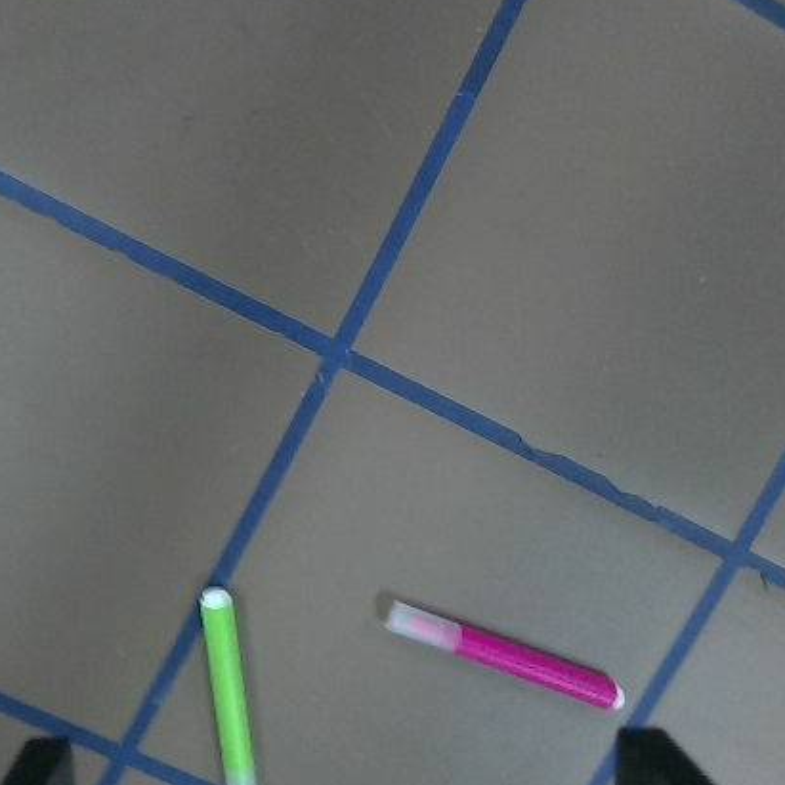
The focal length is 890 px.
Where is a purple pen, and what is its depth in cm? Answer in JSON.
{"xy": [594, 688], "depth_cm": 46.1}
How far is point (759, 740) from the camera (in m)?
0.482
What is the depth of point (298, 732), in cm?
46.9
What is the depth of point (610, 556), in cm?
46.0
